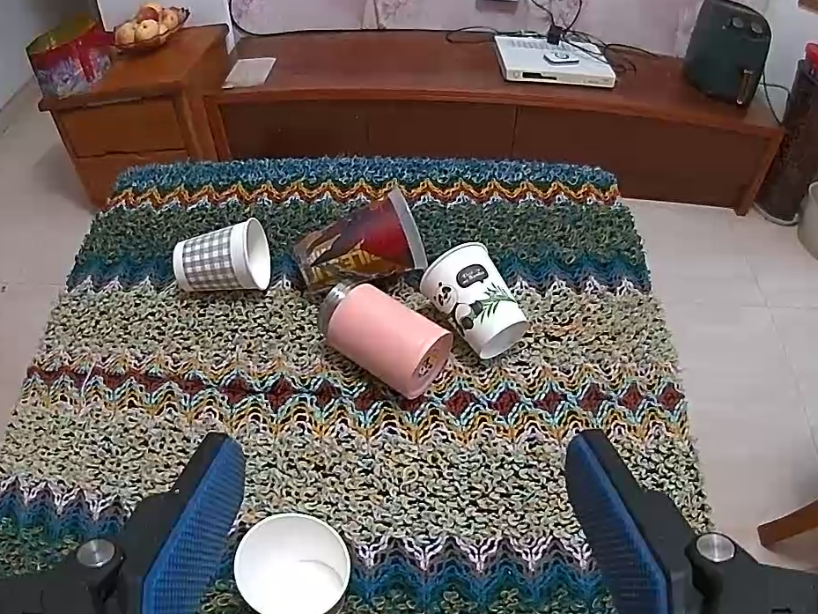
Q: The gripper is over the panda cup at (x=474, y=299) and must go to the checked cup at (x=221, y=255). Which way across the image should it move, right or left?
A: left
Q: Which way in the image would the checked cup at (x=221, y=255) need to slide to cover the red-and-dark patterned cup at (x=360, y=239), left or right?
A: right
